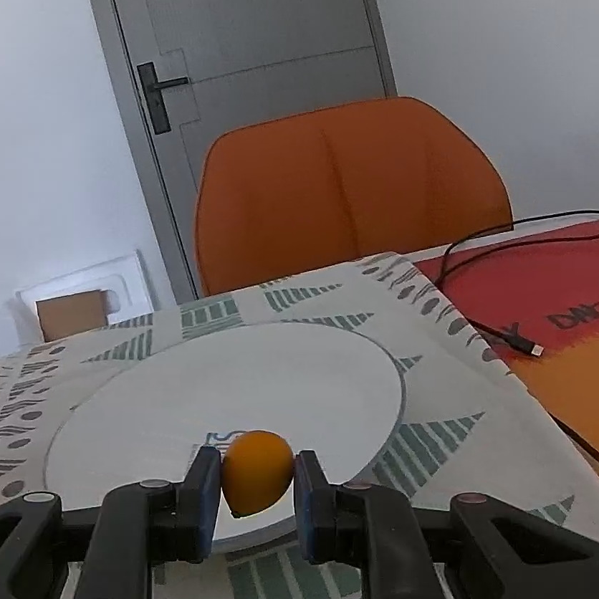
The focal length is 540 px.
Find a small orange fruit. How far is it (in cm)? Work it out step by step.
Location: (257, 471)
Opposite edges: (255, 514), (259, 431)
Apparent span = √((259 - 255)² + (514 - 431)²) = 83 px
True span ≈ 2.0 cm
Distance = focal length · true span / apparent span = 540 · 2.0 / 83 = 13.0 cm
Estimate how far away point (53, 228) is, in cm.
168.2
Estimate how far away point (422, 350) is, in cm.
36.3
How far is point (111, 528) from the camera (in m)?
0.08
